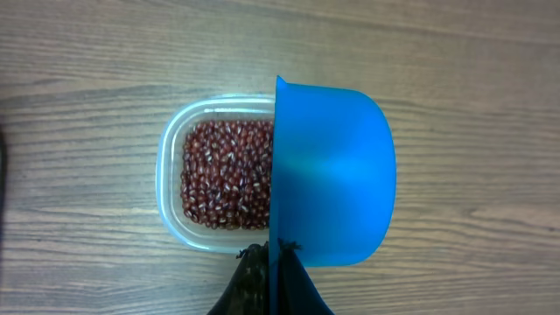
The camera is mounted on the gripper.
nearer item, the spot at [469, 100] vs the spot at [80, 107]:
spot at [80, 107]
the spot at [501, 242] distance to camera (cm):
32.8
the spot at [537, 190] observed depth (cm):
33.7
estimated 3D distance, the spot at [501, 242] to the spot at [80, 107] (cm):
47.3
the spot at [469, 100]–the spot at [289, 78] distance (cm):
21.3
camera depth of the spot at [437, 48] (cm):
32.1
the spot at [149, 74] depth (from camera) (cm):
27.3
